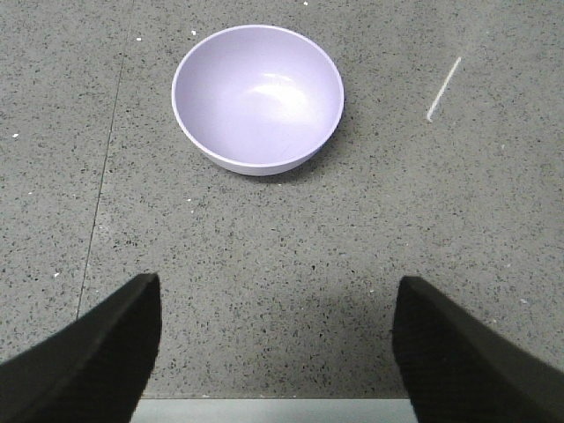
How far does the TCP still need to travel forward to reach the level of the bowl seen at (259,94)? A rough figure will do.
12 in
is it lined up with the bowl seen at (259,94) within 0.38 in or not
no
